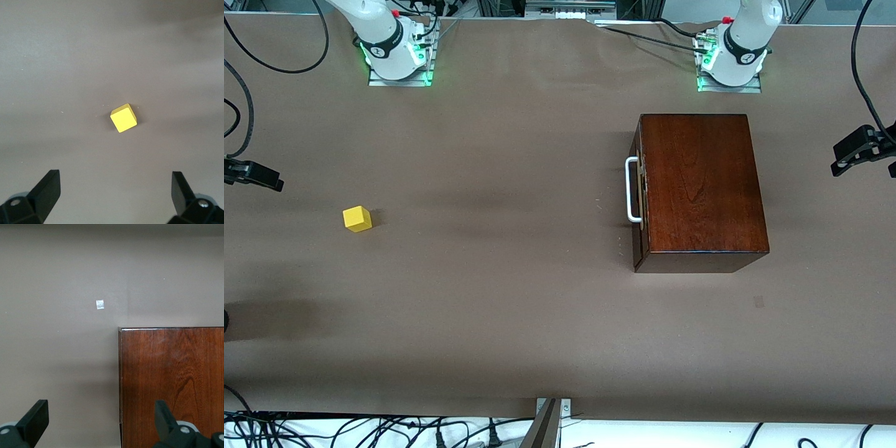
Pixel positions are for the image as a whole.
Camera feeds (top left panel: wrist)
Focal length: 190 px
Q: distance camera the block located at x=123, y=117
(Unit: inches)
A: Maybe 17.9 in.
